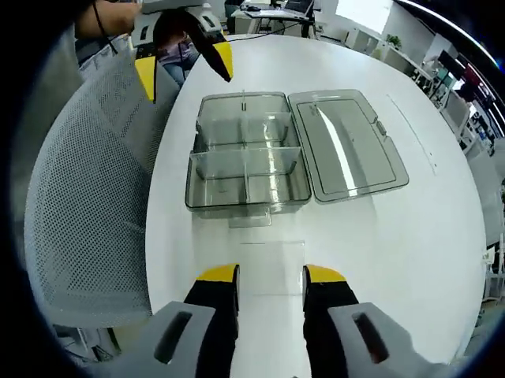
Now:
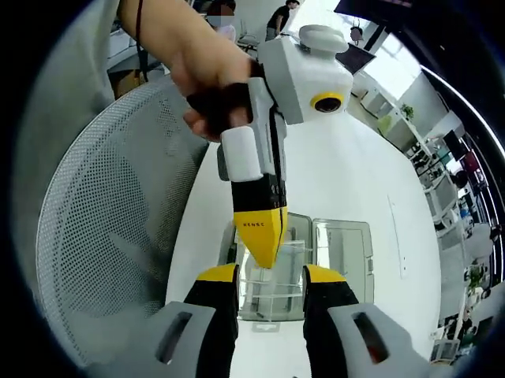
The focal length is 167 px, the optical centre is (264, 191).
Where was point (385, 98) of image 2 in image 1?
[368, 33]
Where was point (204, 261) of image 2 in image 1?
[182, 174]
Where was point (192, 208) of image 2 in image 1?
[170, 136]
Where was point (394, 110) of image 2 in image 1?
[381, 43]
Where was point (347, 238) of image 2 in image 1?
[339, 109]
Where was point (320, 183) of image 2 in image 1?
[300, 86]
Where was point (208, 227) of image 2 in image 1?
[185, 144]
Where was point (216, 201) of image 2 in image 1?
[191, 123]
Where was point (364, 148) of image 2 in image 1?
[347, 62]
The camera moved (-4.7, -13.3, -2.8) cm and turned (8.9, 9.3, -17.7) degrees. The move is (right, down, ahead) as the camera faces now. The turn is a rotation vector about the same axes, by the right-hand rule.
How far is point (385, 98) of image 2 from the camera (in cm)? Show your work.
Match in image 1: (368, 33)
Lens distortion: too large to triangulate
Estimated depth ≈ 288.1 cm
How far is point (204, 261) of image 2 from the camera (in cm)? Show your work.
Match in image 1: (182, 174)
Lens distortion: too large to triangulate
Estimated depth ≈ 21.8 cm
